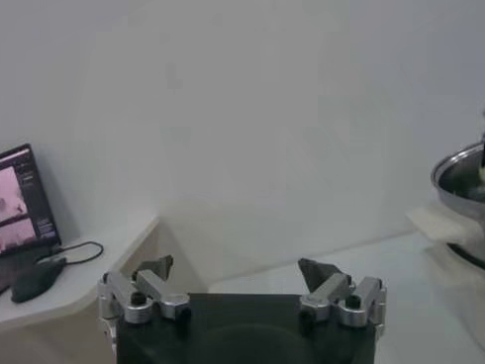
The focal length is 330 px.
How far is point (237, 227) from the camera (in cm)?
75.6
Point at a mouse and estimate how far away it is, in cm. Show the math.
Location: (35, 281)
Opposite edges: (12, 294), (66, 263)
Size in the image = √((66 - 12)² + (294 - 263)²) = 62 px
Actual size ≈ 10.2 cm
Depth = focal length · actual size / size in the image = 330 · 10.2 / 62 = 54.3 cm
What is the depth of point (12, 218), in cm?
79.0
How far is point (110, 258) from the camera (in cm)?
58.0
